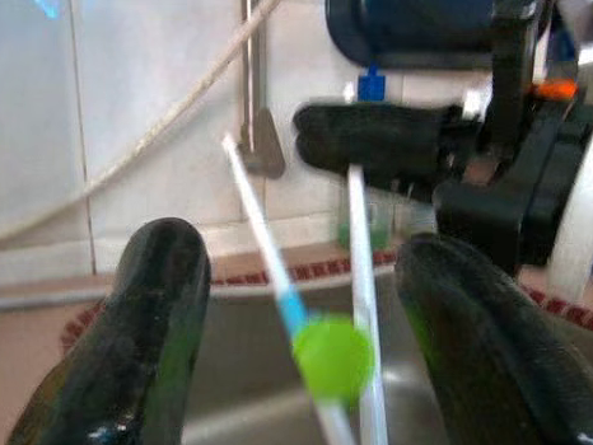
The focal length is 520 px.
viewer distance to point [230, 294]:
48.8 centimeters.
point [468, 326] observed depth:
7.7 centimeters.
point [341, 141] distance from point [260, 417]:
40.3 centimeters.
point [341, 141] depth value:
20.2 centimeters.
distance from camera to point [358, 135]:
19.8 centimeters.
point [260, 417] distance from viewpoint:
52.5 centimeters.
